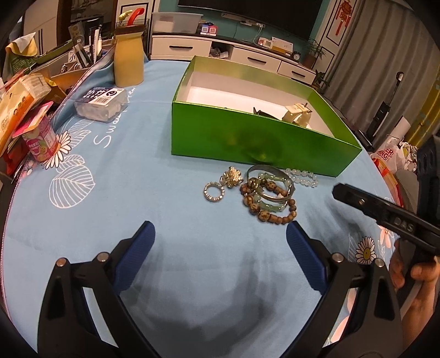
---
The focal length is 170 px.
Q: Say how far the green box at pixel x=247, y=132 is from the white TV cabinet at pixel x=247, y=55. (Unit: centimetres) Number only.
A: 184.8
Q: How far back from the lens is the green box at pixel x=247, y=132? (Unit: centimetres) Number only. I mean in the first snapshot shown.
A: 17.4
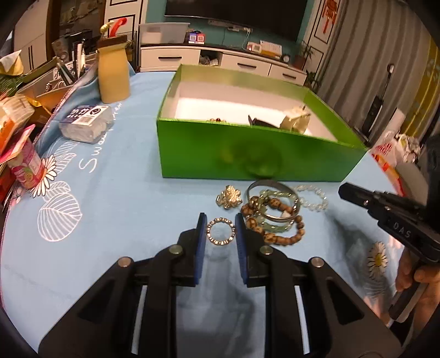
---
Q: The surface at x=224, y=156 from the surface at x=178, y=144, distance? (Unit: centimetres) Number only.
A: 4.6
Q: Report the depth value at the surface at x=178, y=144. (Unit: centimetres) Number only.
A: 14.5
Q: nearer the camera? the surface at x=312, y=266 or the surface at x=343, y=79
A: surface at x=312, y=266
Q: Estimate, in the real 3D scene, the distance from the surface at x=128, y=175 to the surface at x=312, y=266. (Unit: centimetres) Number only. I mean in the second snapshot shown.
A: 18.6
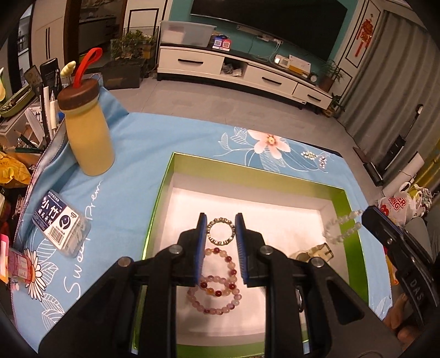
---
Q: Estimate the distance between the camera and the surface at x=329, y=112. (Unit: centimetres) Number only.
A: 197.0
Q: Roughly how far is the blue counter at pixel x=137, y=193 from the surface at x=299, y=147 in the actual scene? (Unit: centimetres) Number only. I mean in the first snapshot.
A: 19.5
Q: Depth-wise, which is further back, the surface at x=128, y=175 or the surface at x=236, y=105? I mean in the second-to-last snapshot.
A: surface at x=236, y=105
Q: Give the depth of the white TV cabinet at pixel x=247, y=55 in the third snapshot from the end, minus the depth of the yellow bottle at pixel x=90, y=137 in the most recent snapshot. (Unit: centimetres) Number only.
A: 132.5
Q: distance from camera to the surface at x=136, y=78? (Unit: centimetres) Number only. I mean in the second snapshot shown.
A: 35.7
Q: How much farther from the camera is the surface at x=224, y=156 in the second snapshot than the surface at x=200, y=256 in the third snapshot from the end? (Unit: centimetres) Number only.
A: 2.5
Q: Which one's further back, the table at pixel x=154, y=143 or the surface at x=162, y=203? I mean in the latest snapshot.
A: table at pixel x=154, y=143
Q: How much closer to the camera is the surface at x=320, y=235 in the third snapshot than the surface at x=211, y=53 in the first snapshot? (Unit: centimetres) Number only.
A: 122.9
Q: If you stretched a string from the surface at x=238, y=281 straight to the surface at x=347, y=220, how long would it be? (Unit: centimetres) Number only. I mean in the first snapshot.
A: 19.5
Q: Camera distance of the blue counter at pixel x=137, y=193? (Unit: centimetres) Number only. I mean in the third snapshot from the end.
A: 16.0
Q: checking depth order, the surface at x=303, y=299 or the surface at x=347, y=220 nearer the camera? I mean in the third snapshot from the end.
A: surface at x=303, y=299
